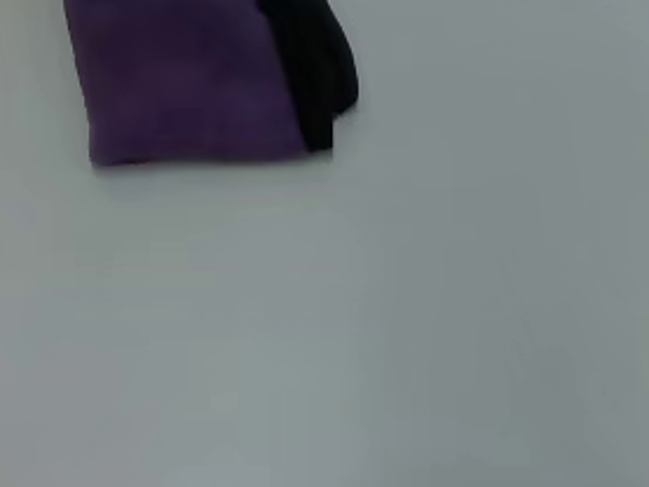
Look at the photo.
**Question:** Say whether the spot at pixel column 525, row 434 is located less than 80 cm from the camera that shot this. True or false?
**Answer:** True.

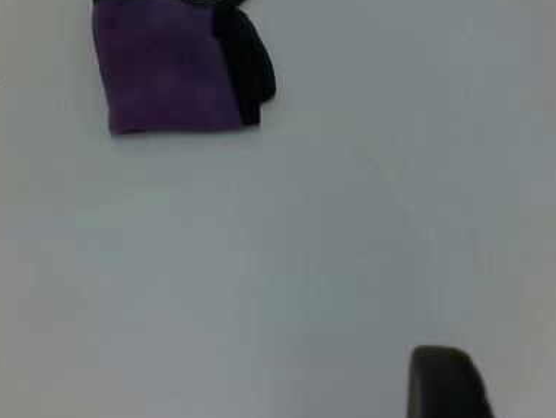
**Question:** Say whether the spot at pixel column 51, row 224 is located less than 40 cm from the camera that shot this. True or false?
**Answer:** False.

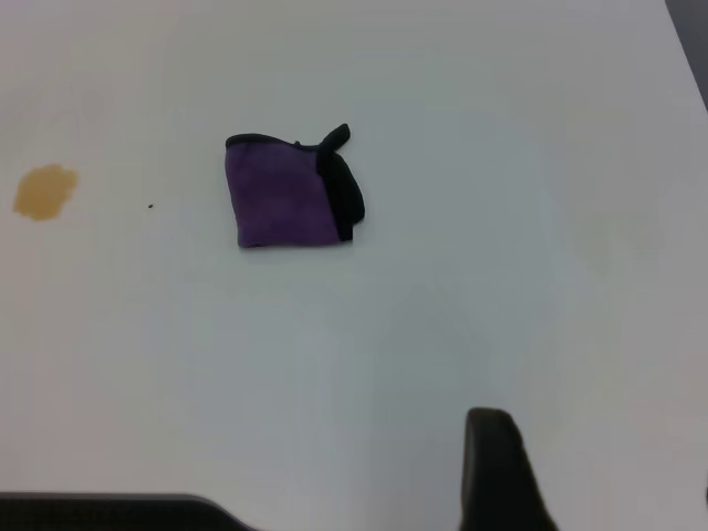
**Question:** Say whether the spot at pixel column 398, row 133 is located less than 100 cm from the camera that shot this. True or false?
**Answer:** True.

